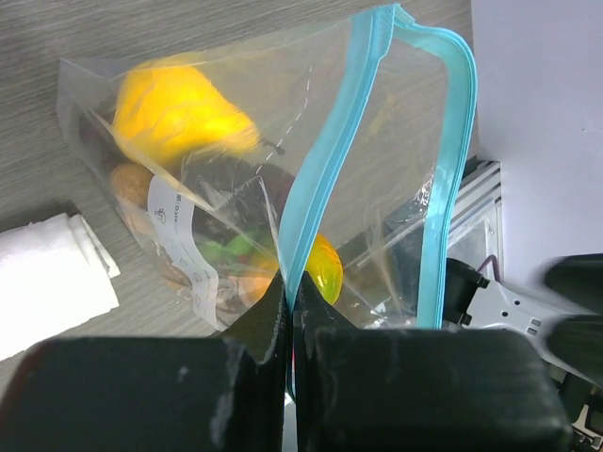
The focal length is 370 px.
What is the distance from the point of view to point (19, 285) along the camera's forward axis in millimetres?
247

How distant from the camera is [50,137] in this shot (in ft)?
0.93

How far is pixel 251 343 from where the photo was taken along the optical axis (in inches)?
2.98

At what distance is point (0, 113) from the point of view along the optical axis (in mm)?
265

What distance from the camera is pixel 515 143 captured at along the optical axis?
637 mm

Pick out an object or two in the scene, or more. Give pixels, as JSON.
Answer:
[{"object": "zip-top bag", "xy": [377, 141]}]

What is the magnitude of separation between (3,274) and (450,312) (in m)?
0.43

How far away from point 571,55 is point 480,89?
0.14 m

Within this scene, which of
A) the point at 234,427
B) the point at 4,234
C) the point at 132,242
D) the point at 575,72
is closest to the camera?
the point at 234,427

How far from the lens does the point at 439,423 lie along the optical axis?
0.096 feet

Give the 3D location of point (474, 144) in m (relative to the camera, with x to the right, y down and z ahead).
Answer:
(0.301, -0.146, 0.644)

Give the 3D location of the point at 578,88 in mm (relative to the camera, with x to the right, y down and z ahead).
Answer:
(397, -202, 526)

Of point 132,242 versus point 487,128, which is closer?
point 132,242

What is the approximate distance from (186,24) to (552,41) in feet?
1.67

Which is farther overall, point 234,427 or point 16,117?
point 16,117

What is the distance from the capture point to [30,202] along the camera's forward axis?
11.29 inches

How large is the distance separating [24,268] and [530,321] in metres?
0.46

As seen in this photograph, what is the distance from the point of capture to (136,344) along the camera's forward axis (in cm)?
3.3
